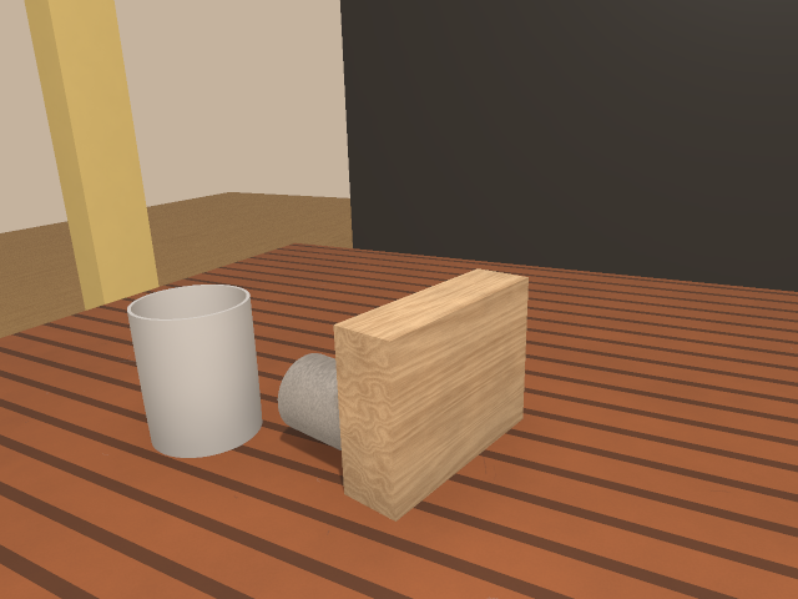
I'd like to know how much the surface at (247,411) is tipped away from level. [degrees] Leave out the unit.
89
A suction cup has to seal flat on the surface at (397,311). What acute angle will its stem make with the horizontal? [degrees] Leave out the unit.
90
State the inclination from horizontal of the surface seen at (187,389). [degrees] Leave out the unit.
90
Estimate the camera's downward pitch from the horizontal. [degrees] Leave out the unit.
18
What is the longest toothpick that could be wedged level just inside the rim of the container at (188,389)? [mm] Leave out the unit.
54
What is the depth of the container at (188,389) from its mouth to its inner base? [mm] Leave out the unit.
65
